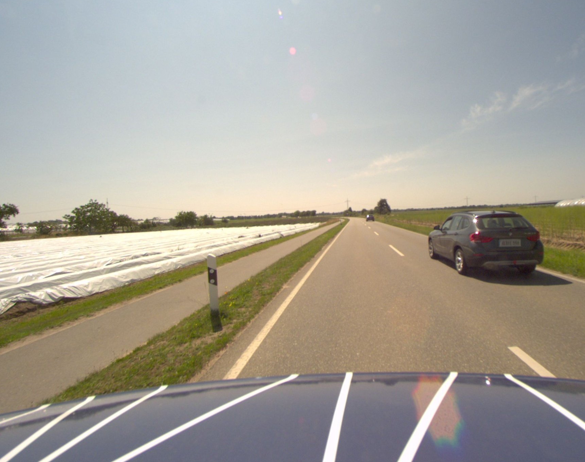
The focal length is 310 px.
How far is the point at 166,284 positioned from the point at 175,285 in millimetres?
726

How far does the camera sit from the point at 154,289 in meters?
10.7

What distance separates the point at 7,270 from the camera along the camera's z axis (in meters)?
18.0

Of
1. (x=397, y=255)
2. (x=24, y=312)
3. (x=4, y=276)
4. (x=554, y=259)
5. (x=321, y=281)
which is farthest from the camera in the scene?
(x=4, y=276)

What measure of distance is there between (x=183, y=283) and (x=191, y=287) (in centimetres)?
99

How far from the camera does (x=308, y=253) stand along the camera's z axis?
48.5 ft

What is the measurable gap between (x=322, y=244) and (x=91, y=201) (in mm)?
85350

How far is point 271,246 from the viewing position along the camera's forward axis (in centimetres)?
2238

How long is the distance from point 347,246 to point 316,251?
98.9 inches

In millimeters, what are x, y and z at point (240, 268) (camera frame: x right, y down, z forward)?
(-1943, 1515, 13489)

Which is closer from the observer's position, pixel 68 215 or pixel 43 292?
pixel 43 292

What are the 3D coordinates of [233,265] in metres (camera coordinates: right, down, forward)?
(-2.43, 1.52, 14.73)

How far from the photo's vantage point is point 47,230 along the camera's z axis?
77.6 m

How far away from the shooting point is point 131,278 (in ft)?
43.0

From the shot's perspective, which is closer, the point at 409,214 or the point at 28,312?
the point at 28,312

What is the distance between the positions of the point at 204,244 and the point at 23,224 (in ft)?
201

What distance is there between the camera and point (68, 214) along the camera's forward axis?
85.4 m

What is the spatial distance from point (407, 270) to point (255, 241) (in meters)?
19.1

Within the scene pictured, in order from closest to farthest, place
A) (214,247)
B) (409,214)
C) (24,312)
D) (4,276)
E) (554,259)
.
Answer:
(554,259) < (24,312) < (4,276) < (214,247) < (409,214)

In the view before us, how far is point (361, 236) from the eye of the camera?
75.6ft

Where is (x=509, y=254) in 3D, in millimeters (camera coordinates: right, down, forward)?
(3618, 408, 4572)

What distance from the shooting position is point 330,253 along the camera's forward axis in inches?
544

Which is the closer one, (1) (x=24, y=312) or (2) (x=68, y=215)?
(1) (x=24, y=312)
